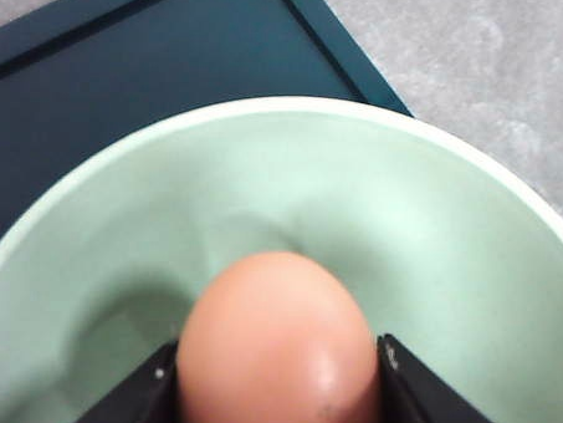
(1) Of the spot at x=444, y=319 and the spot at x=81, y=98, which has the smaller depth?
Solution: spot at x=444, y=319
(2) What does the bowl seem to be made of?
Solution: It seems to be made of smooth plastic or glazed ceramic.
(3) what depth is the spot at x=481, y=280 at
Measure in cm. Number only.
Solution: 13.7
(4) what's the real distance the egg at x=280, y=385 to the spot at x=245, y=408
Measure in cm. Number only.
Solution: 0.7
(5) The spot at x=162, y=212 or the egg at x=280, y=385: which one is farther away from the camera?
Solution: spot at x=162, y=212
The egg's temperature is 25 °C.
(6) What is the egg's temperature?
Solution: 25 °C
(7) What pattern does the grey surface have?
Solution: It has a mottled, cloudy pattern of lighter and darker grey.
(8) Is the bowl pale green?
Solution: Yes, it is pale green.
